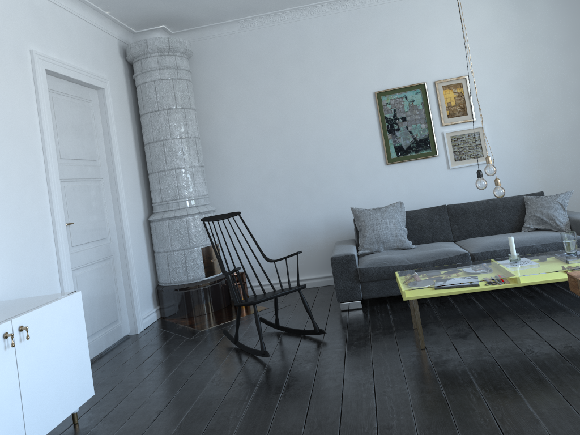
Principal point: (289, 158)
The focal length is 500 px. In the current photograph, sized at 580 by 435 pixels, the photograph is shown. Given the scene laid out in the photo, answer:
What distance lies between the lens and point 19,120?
353cm

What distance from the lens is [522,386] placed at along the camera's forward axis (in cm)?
247

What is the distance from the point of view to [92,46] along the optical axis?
475 cm

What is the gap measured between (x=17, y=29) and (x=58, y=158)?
3.34 ft

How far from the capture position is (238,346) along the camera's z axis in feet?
12.4

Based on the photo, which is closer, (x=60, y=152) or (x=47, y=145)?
(x=47, y=145)

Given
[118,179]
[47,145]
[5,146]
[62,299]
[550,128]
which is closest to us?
[62,299]

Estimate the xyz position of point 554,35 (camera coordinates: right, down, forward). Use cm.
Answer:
(280, -130, 528)

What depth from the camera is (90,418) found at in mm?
2892

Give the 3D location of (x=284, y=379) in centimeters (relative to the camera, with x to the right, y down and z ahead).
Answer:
(-3, 134, 303)

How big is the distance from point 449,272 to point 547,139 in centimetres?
617

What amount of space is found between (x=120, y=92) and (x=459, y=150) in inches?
143

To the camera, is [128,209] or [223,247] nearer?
[128,209]

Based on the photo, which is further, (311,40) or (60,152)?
(311,40)

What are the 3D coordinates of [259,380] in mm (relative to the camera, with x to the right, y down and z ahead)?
(-190, 1371, 3069)

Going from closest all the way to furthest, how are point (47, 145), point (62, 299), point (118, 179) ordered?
point (62, 299) < point (47, 145) < point (118, 179)

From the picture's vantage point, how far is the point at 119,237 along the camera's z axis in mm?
4736

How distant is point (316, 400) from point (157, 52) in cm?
382

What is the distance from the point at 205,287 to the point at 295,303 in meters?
0.94

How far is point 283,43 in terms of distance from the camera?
5673mm

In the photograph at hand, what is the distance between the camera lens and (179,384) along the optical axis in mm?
3220

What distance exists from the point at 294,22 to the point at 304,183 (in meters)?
1.83

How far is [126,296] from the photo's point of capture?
4.71 meters
